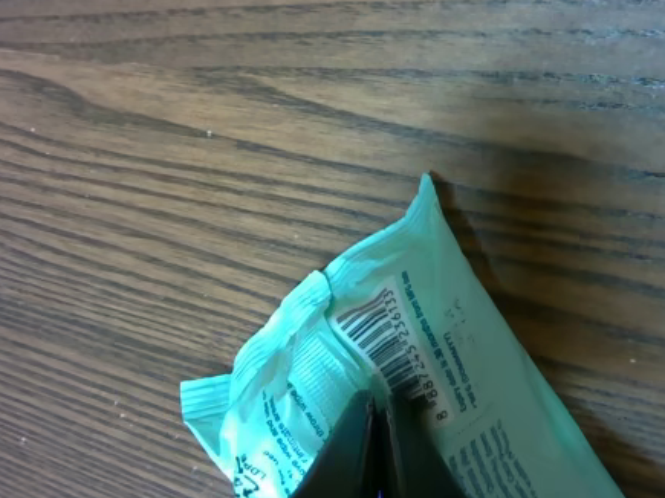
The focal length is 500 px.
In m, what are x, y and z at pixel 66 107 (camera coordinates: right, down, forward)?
(-0.071, -0.038, 0.140)

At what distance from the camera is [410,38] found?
0.102 m

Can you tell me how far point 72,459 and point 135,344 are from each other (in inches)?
1.90

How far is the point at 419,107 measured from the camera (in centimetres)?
10.4

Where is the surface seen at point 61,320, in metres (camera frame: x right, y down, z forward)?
(-0.079, 0.021, 0.153)

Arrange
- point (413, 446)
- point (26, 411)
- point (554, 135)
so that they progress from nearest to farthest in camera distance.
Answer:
point (413, 446) < point (554, 135) < point (26, 411)

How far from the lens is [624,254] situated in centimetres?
9.3

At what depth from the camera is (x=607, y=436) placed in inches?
3.91

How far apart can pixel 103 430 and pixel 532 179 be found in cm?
13.9

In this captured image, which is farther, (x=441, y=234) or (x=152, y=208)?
(x=152, y=208)

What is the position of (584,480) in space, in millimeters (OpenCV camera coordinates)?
(51, 47, 97)

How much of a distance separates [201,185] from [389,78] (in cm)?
5.4

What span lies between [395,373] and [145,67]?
9.7 centimetres

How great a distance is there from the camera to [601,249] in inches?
3.71

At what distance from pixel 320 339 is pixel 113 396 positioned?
0.084 m

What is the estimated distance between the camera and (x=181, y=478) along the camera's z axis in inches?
5.72

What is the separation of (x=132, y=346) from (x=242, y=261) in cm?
4.5

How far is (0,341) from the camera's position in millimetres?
164

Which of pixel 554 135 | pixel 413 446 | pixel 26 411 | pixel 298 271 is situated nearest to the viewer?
pixel 413 446

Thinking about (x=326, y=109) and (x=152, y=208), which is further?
(x=152, y=208)

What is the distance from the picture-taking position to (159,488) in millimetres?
149

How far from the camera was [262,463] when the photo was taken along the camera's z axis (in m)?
0.104

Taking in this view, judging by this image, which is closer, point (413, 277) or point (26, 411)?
point (413, 277)
